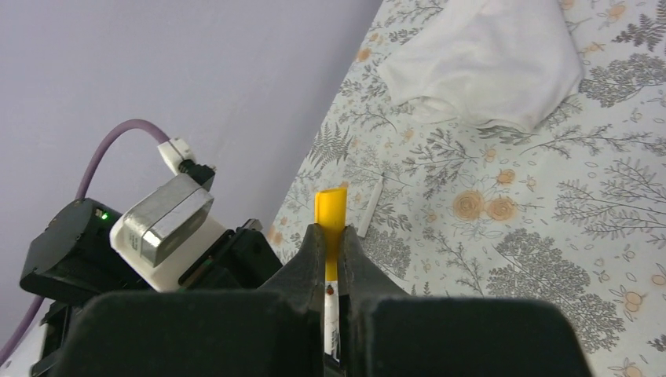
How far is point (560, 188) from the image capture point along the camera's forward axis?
0.357m

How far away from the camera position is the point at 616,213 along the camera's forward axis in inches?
12.46

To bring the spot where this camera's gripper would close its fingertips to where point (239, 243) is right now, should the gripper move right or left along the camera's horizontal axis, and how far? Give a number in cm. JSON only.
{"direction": "left", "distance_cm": 6.2}

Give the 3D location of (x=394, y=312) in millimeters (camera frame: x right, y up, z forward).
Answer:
(6, -12, 34)

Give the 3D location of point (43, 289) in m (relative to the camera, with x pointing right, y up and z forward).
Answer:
(-0.195, -0.065, 0.225)

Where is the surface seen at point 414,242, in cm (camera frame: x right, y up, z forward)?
(10.7, -6.8, 46.6)

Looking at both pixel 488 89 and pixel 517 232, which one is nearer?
pixel 517 232

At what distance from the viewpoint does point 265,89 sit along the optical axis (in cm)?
66.7

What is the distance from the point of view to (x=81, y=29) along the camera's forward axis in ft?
1.592

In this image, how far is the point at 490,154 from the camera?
423 millimetres

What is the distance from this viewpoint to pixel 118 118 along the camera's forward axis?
55.1cm

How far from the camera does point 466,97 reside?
0.419m

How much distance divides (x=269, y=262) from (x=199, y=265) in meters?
0.045

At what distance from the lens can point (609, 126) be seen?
1.118ft

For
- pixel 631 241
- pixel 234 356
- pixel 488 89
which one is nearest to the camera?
pixel 234 356

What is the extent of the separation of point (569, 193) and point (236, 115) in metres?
0.550

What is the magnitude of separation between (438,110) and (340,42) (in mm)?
342

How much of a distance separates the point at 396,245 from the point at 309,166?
0.922ft

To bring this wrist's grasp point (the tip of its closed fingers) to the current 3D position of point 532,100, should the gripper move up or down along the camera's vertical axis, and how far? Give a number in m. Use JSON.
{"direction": "up", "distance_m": 0.117}

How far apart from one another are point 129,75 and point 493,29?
54.1 cm

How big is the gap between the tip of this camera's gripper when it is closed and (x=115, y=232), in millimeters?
118

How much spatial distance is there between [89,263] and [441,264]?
0.363m

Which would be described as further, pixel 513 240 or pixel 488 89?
pixel 488 89

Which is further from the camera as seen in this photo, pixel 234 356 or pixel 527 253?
pixel 527 253

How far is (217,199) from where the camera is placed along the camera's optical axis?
0.697 meters

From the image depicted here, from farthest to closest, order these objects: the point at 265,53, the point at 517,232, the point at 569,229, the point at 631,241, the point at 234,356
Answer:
the point at 265,53, the point at 517,232, the point at 569,229, the point at 631,241, the point at 234,356

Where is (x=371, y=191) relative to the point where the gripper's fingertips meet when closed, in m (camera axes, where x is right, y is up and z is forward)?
(0.058, 0.020, 0.401)
